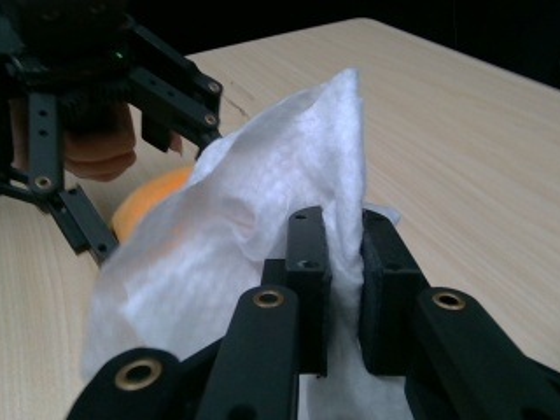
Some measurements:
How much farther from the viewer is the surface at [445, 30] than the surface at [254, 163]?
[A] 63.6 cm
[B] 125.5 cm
[B] 125.5 cm

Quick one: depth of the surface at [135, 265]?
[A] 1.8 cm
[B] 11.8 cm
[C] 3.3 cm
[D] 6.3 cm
[B] 11.8 cm

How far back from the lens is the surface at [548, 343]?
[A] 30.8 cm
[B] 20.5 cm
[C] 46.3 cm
[B] 20.5 cm

